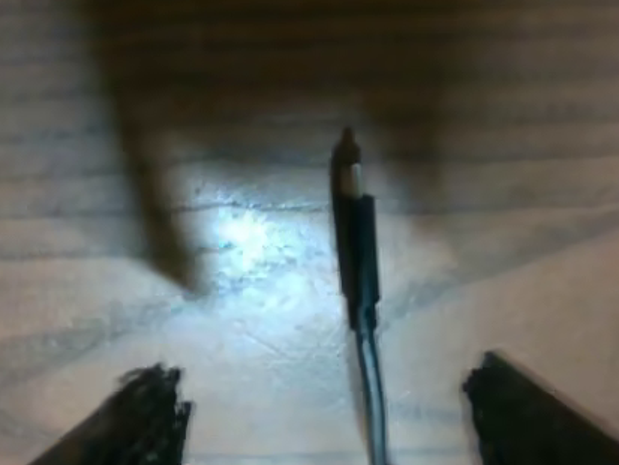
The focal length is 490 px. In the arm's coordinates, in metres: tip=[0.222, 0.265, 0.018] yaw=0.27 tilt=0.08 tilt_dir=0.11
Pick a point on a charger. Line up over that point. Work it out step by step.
Charger: at (357, 245)
Where the gripper would land: (301, 313)
Error right in the image ≈ 0.014 m
Error up in the image ≈ 0.020 m
Image right, in the arm's axes = (cos(yaw), sin(yaw)) = (cos(0.27), sin(0.27)) = (0.964, 0.267)
Image up, in the arm's axes = (-sin(yaw), cos(yaw)) = (-0.267, 0.964)
Move = error right × image right + error up × image up = 0.014 × (0.964, 0.267) + 0.020 × (-0.267, 0.964) = (0.008, 0.023) m
Target = tip + move = (0.222, 0.265) + (0.008, 0.023) = (0.230, 0.288) m
Length of the move = √(0.008² + 0.023²) = 0.024 m
Already lined up (within 0.02 m)? 0.024 ≥ 0.02, so no
